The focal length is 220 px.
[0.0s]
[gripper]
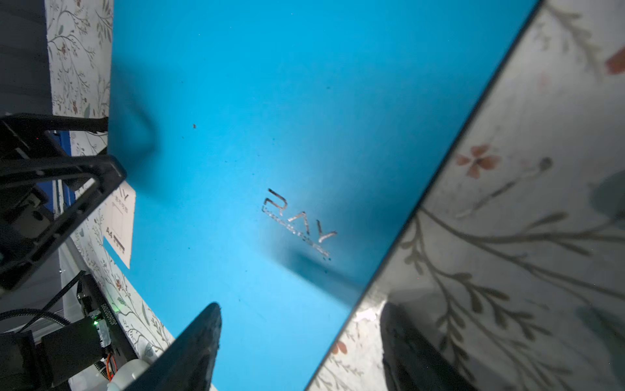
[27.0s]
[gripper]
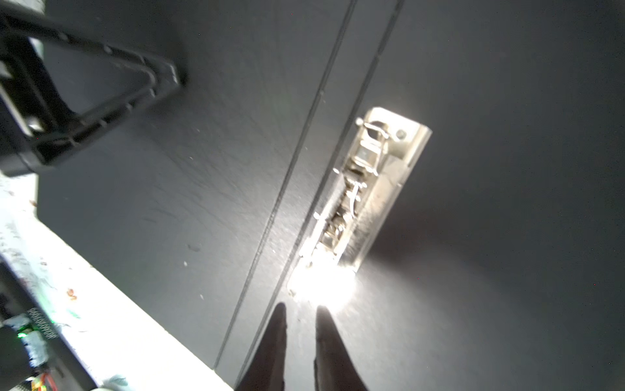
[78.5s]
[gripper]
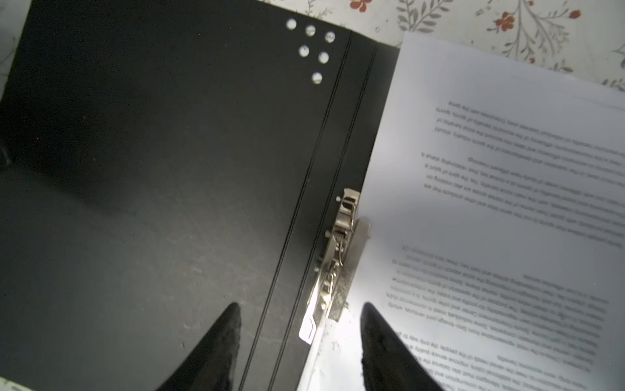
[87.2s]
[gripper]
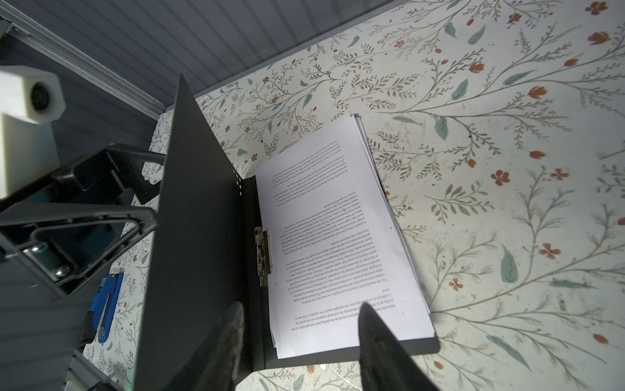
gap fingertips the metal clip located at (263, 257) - 29.3 cm
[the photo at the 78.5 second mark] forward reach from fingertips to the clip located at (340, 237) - 6.0 cm
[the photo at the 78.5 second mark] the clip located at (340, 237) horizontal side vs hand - Right
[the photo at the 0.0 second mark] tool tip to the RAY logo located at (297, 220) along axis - 3.1 cm
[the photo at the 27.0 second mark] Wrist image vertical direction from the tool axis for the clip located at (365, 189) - Up
